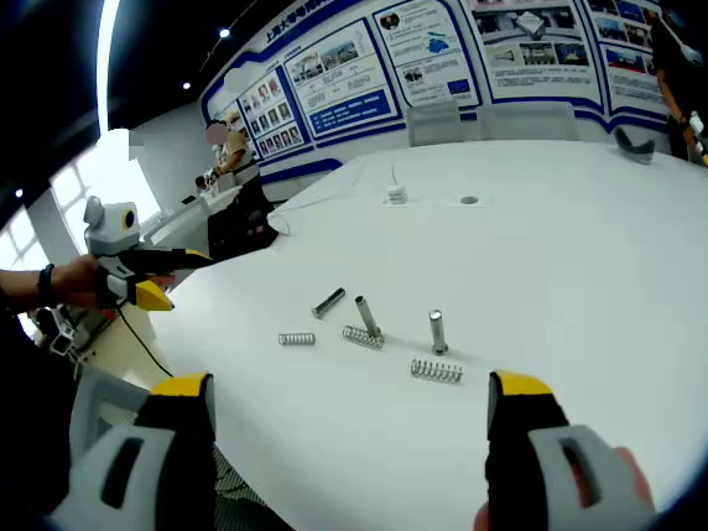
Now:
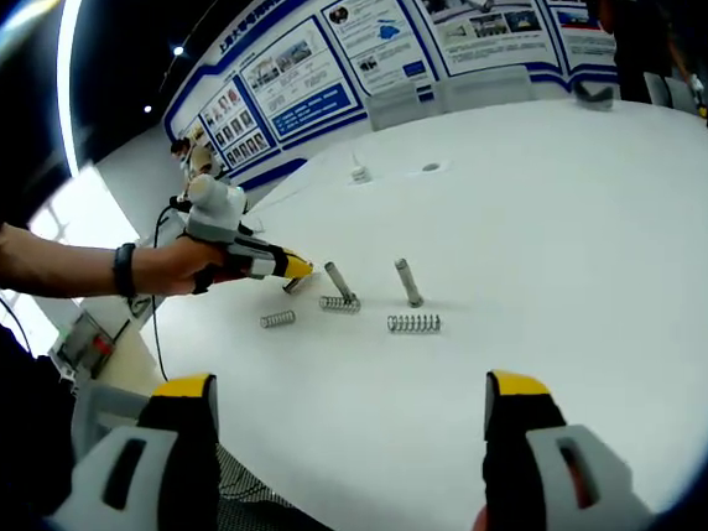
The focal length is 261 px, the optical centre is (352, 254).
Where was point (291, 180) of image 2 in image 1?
[323, 183]
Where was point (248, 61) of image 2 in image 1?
[293, 53]
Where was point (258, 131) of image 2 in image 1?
[294, 125]
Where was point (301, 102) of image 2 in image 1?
[341, 102]
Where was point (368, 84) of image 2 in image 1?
[410, 95]
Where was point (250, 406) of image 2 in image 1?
[260, 422]
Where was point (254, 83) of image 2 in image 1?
[296, 77]
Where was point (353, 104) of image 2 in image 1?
[393, 113]
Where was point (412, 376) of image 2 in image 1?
[426, 423]
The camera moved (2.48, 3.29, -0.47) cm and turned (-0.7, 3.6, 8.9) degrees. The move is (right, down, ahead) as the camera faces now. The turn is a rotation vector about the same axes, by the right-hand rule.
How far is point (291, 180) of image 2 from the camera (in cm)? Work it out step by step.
In image 1: (323, 183)
Lens distortion: small
Without the rotation = (323, 183) rotated by (0.7, -3.6, -8.9) degrees = (295, 186)
Shift in y = 186 − 180 = 6 px, too small to triangulate
Estimated depth ≈ 99.9 cm
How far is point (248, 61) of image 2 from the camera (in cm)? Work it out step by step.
In image 1: (293, 53)
Lens distortion: too large to triangulate
Estimated depth ≈ 209.3 cm
